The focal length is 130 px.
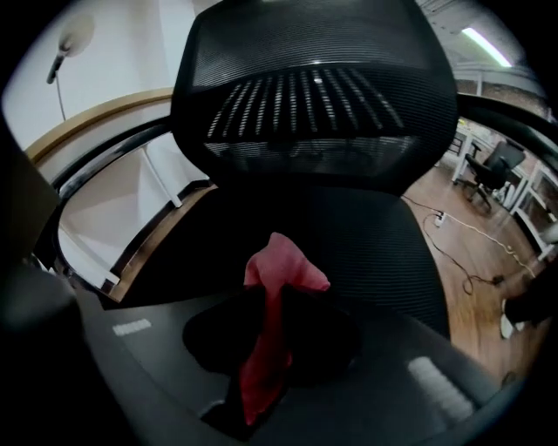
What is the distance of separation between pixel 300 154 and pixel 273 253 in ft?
0.60

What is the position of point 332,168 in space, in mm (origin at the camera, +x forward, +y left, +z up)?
(224, -103, 95)

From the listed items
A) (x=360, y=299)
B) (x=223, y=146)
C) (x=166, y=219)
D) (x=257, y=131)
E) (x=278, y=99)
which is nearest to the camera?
(x=360, y=299)

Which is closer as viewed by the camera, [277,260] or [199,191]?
[277,260]

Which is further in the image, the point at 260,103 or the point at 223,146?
the point at 223,146

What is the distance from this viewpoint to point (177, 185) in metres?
1.21

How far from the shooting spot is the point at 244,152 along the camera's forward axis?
0.769 ft

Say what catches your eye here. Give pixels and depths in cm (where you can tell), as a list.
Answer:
- cloth (272, 266): 11.6 cm
- chair seat (384, 253): 14.6 cm
- backrest (313, 95)

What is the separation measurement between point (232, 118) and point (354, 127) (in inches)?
7.74

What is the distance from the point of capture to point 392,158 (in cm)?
15.9

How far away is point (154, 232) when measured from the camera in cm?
96.4

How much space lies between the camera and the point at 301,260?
0.13 metres

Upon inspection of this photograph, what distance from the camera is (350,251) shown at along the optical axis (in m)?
0.16

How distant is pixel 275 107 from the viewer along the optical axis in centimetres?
17.0

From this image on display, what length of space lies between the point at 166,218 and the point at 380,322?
5.153ft

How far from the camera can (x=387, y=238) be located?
0.16 metres

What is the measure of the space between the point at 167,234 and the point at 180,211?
114.1 centimetres

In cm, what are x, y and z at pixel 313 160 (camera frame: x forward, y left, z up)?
(22.2, -6.6, 10.7)
